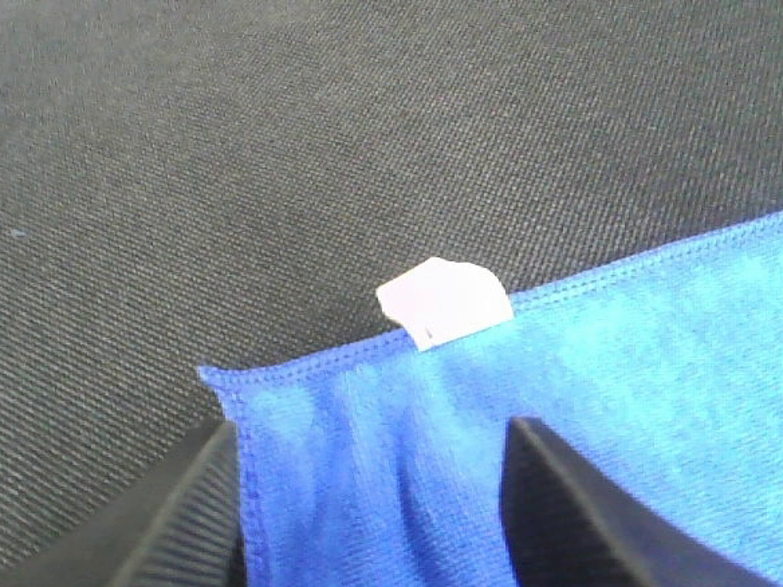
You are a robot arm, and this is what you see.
Could you estimate how far the blue towel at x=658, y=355 is from the fingertips of the gripper, in millimeters? Answer in JSON. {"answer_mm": 94}
